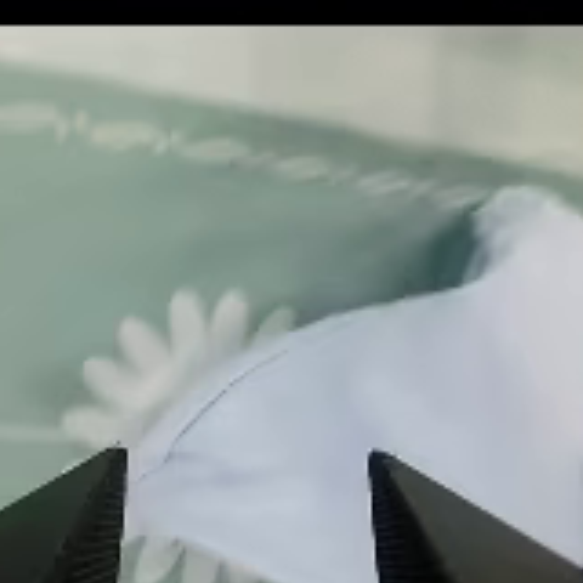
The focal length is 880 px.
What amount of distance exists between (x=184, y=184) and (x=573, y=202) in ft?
0.566

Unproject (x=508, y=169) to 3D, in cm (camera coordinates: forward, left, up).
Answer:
(37.3, -9.0, 5.1)

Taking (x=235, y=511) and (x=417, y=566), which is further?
(x=235, y=511)

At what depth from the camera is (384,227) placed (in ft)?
1.150

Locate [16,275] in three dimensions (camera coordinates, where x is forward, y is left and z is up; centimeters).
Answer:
(29.8, 9.4, 0.6)

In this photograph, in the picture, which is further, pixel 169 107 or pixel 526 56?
pixel 526 56

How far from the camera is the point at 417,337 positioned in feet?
1.137

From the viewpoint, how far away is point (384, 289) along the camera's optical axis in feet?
1.147

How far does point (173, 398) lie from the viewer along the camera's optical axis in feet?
1.038

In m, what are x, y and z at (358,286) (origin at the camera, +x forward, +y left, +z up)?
(0.345, -0.026, 0.002)

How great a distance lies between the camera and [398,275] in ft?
1.155

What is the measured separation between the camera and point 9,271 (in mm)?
297

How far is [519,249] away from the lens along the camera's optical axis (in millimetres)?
365

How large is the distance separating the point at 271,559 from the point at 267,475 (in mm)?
33

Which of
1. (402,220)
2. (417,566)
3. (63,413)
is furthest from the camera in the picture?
(402,220)

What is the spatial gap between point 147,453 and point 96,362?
0.125 ft

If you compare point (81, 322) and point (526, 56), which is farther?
point (526, 56)

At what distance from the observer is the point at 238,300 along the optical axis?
1.072ft

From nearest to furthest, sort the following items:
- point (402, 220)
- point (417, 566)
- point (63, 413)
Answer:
point (417, 566)
point (63, 413)
point (402, 220)

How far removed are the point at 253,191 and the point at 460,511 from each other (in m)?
0.245

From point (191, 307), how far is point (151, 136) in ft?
0.208

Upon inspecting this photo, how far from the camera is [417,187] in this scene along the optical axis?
35.6 centimetres

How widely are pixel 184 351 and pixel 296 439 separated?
56 millimetres
